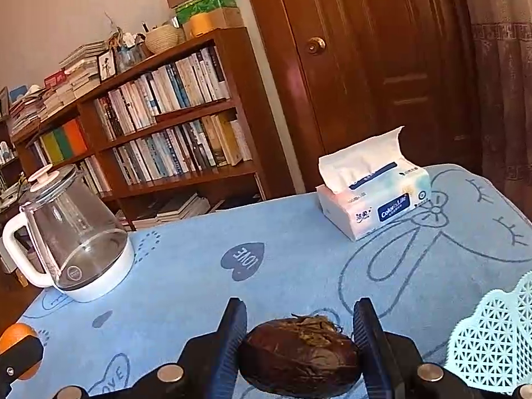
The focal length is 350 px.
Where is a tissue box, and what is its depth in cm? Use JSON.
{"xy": [399, 187], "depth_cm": 41.2}
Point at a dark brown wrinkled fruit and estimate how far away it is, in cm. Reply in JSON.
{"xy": [299, 357], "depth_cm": 9.6}
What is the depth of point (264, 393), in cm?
26.9
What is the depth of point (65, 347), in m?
0.370
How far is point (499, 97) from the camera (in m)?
0.822
